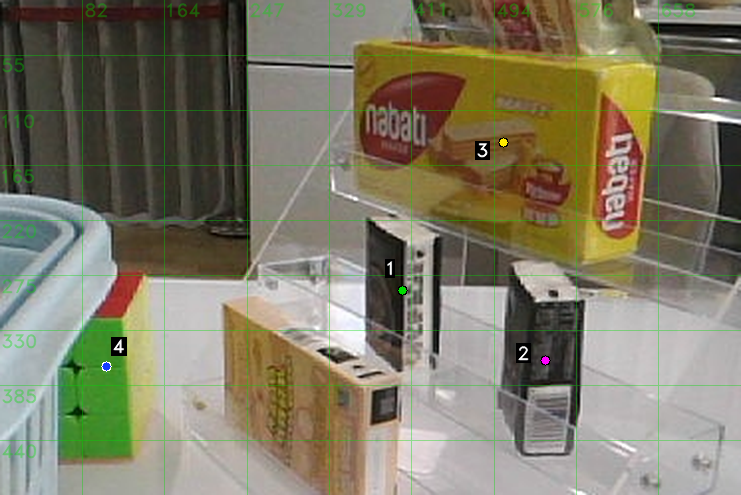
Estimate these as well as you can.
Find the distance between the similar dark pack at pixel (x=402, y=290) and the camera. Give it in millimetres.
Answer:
500
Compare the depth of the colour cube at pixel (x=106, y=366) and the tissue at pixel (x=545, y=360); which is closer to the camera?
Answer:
tissue
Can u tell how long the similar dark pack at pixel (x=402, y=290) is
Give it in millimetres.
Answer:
79
